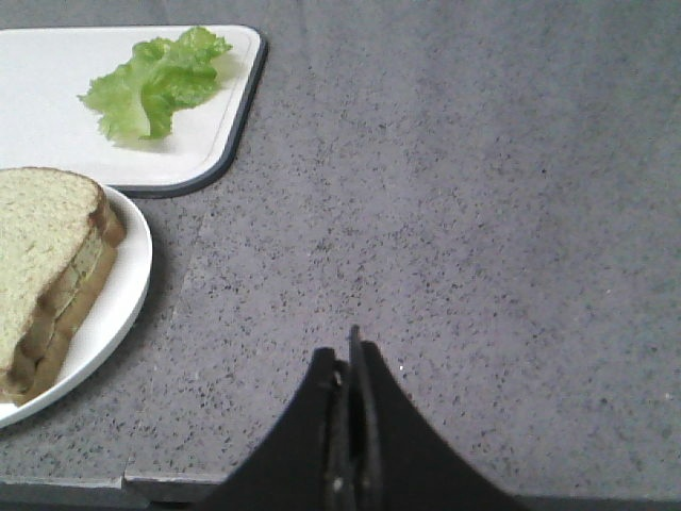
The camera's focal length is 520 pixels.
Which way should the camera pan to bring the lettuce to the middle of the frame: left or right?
Left
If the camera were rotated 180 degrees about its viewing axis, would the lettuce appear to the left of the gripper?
No
